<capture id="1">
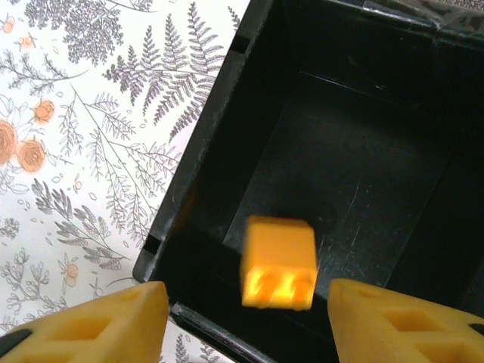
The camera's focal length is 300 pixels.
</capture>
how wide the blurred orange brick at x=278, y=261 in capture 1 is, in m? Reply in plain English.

I'd put it at 0.036 m.

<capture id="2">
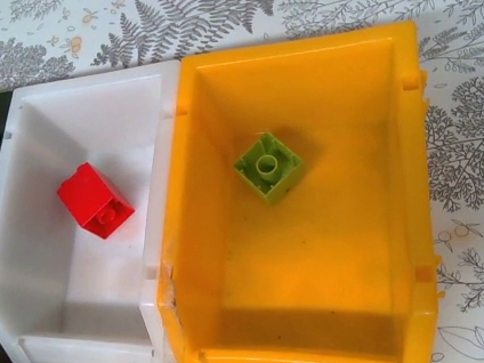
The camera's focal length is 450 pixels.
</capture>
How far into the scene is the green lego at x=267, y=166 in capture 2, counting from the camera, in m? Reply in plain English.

The camera is 0.284 m from the green lego at x=267, y=166 in capture 2.

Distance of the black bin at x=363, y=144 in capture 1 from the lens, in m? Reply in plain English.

I'd estimate 0.173 m.

